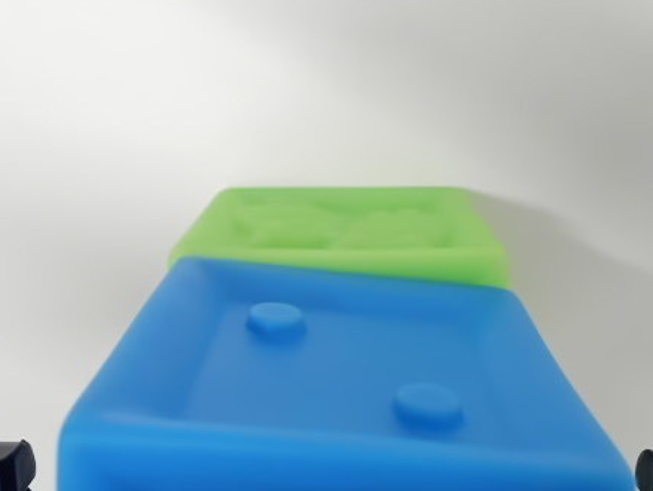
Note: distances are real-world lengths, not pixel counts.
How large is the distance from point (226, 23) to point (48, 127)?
0.046 m

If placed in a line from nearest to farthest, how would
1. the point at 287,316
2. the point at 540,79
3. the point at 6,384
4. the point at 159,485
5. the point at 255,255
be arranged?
the point at 159,485
the point at 287,316
the point at 255,255
the point at 540,79
the point at 6,384

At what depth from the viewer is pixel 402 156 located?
0.548 feet

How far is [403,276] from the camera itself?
0.393 ft

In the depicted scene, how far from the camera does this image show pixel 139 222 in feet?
0.568

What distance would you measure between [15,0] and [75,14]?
0.041ft

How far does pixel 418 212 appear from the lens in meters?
0.154

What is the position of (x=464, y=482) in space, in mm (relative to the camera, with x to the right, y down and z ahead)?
(13, 23, 72)

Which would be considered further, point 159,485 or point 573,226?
point 573,226

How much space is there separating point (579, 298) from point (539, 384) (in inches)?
3.63

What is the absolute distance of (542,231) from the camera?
170mm

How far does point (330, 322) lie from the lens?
0.338 ft

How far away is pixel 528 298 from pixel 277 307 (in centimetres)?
9.0

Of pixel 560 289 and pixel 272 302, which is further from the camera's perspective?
pixel 560 289

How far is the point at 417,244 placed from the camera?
131mm

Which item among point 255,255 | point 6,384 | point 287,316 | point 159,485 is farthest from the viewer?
point 6,384

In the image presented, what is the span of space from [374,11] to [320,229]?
0.051 metres

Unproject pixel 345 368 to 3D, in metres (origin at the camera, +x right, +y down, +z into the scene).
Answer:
(0.002, 0.015, 0.089)

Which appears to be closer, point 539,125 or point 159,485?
point 159,485

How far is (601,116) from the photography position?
0.163m

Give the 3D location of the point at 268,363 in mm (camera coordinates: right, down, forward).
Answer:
(-7, 14, 89)

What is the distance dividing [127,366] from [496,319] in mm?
52

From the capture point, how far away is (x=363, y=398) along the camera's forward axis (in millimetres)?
82
